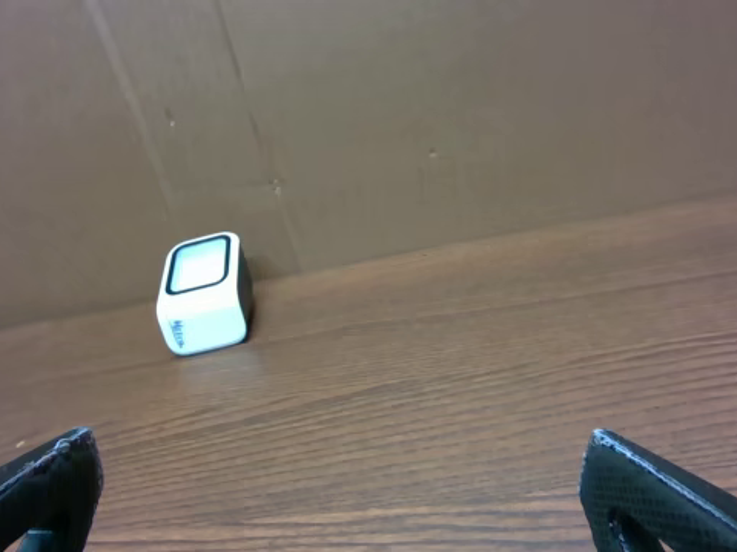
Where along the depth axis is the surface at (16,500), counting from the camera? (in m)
I'd estimate 0.068 metres.
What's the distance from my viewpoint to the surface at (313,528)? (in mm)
Depth: 302 millimetres.
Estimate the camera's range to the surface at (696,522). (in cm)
Roughly 6.8 centimetres from the viewpoint.
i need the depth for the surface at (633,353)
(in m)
Roughly 0.382 metres from the viewpoint.
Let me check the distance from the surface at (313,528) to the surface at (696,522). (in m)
My estimate is 0.274 metres.
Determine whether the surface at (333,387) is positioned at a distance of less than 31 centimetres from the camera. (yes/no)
no
